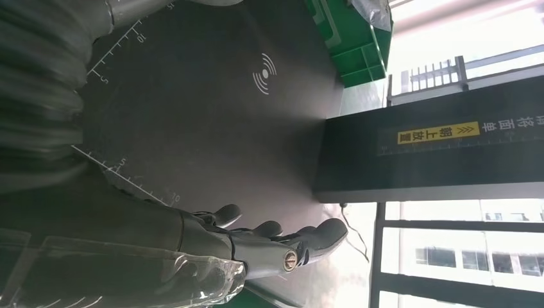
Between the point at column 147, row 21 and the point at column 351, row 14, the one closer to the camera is the point at column 147, row 21.
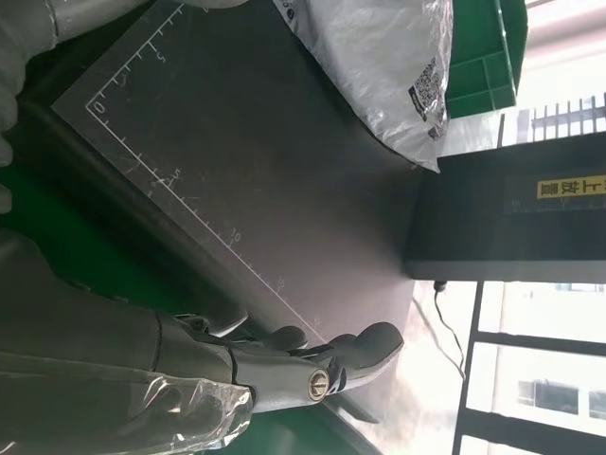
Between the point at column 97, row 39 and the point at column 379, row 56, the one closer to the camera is the point at column 97, row 39.
